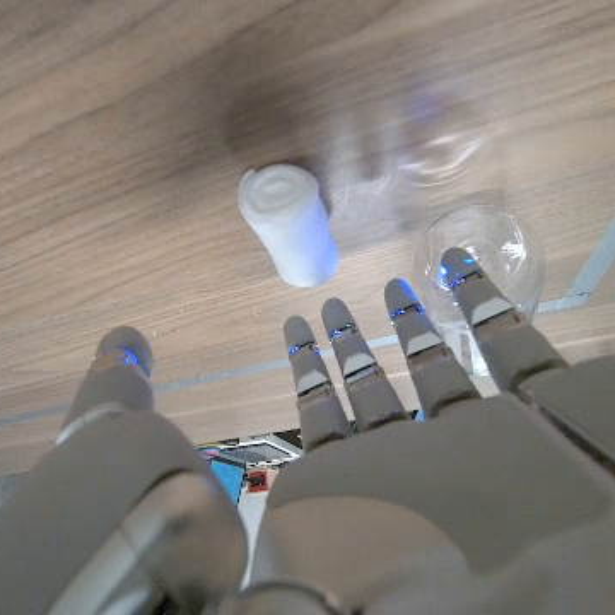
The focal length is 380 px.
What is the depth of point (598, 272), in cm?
26.9
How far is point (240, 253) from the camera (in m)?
0.221
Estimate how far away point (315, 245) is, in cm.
17.5
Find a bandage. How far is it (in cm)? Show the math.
Position in the image: (287, 222)
Endpoints: (270, 167), (307, 287)
Apparent size = √((307 − 270)² + (287 − 167)²) = 126 px
True size ≈ 5.7 cm
Depth = focal length × true size / apparent size = 380 × 5.7 / 126 = 17.2 cm
